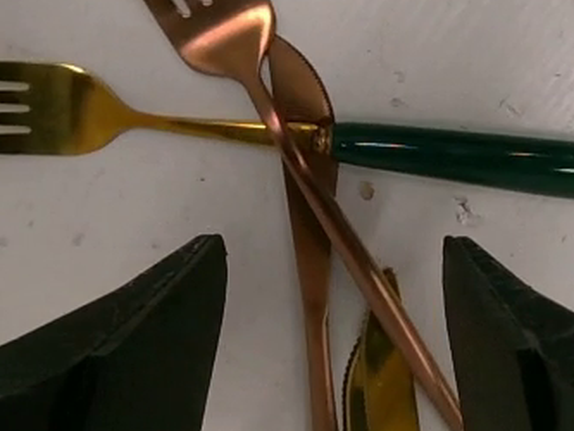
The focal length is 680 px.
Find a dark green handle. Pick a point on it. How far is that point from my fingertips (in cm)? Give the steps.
Where the fingertips would meet: at (328, 250), depth ≈ 14.9 cm
Dark green handle: at (509, 162), depth ≈ 17.2 cm
Ahead = object depth - fingertip depth = 17.2 - 14.9 = 2.3 cm
Right of the fingertips ≈ 4.5 cm
Down from the fingertips ≈ -2.0 cm
Distance = √(ahead² + right² + down²) = √(2.3² + 4.5² + (-2.0)²) = 5.4 cm
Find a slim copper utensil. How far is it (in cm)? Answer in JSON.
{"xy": [221, 28], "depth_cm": 16.4}
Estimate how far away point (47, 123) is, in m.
0.169
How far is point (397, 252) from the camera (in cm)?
18.5
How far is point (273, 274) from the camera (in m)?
0.186
